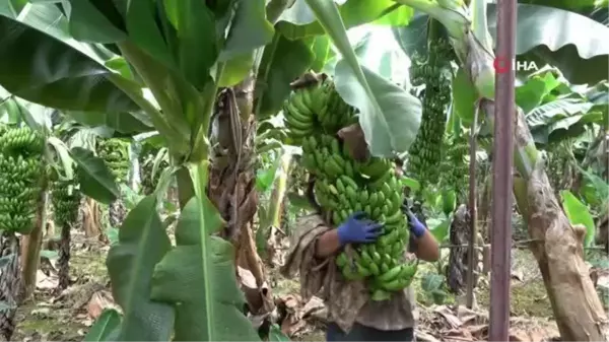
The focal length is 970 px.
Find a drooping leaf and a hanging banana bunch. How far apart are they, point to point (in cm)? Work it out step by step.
Drooping leaf: at (380, 110), depth ~ 431.4 cm
Hanging banana bunch: at (352, 188), depth ~ 446.3 cm
Offset across the image ~ 37.0 cm
Depth offset = 446.3 - 431.4 = 14.9 cm
Distance = sqrt(offset across the image**2 + depth offset**2) = sqrt(37.0**2 + 14.9**2) = 39.9 cm
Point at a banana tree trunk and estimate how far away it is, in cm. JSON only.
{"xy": [239, 183], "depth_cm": 480.9}
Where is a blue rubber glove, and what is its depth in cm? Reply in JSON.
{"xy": [358, 229], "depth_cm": 436.6}
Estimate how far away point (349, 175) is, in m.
4.471
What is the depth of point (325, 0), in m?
4.249
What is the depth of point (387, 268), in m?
4.465
